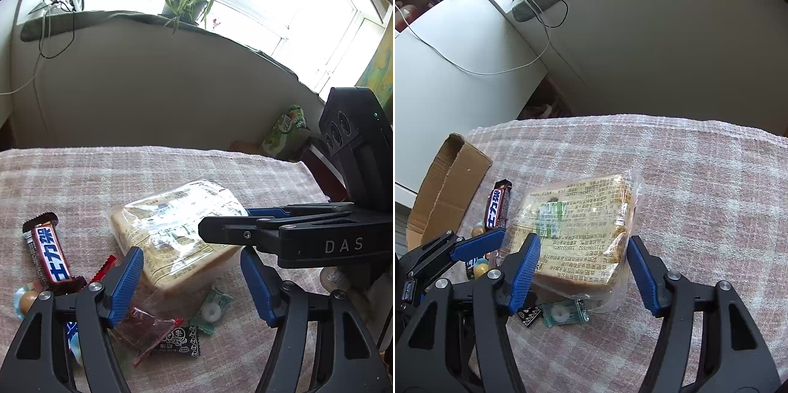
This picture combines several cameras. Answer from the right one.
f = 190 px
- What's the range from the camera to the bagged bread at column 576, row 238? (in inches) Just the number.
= 5
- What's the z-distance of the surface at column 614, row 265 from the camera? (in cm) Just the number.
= 10
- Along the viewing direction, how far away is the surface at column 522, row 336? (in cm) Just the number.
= 15
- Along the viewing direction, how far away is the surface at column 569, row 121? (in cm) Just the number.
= 24
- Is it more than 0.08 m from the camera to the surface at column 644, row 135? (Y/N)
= Y
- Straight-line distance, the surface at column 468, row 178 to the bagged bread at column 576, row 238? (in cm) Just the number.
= 24
